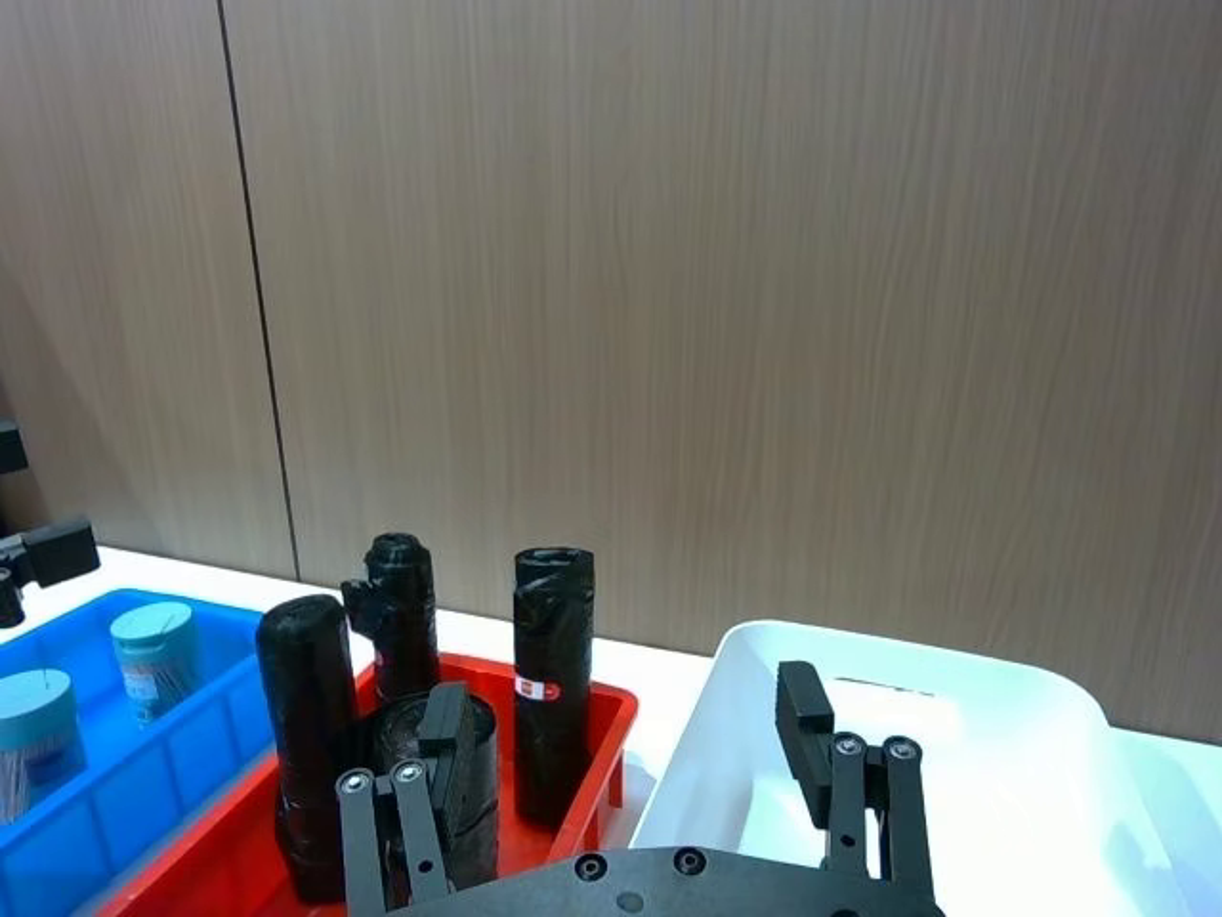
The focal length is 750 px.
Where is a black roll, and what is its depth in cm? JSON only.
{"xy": [554, 597], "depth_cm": 41.0}
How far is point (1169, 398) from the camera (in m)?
0.469
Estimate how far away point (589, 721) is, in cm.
44.4
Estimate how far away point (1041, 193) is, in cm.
45.9
